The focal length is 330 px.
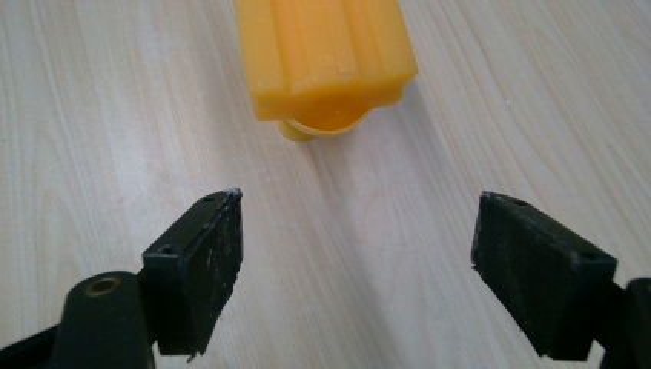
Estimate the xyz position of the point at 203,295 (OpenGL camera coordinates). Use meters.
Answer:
(-0.027, -0.024, -0.073)

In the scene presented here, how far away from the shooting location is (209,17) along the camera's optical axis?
0.236 meters

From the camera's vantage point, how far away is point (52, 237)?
0.626 feet

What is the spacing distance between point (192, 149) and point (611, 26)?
0.329 meters

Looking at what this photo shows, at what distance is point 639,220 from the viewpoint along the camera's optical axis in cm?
22.3

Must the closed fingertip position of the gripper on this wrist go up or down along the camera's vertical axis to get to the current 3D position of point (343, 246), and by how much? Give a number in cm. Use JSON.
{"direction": "down", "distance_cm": 3.1}

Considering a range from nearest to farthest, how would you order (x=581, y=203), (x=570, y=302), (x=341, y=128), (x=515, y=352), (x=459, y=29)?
(x=570, y=302)
(x=341, y=128)
(x=515, y=352)
(x=581, y=203)
(x=459, y=29)

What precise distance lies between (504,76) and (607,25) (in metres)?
0.104

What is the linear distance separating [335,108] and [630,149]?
22.8cm

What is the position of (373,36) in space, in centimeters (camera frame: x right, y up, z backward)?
(2.1, 6.3, -14.1)

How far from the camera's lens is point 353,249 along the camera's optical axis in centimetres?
20.3

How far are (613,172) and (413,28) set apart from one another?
0.173 metres

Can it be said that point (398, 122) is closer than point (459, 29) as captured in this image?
Yes

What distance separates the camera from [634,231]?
22.1 centimetres

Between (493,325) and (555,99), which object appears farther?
(555,99)

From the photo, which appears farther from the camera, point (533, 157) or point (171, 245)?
point (533, 157)

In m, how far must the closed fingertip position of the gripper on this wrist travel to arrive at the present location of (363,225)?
0.098

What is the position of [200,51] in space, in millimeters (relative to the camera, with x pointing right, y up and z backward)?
(-85, 91, -228)

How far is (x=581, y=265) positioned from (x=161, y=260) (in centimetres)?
8.0

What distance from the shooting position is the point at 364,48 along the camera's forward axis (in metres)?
0.140

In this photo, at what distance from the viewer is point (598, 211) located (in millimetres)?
222

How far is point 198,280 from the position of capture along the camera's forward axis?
0.070 metres

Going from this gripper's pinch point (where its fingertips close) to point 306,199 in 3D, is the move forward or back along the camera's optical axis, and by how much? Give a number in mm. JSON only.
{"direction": "forward", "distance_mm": 96}

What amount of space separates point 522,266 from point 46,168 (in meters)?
0.249

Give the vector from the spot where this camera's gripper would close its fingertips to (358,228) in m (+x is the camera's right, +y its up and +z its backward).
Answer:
(0.012, -0.021, -0.094)

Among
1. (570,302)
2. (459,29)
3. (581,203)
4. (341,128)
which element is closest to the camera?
(570,302)

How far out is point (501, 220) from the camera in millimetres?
86
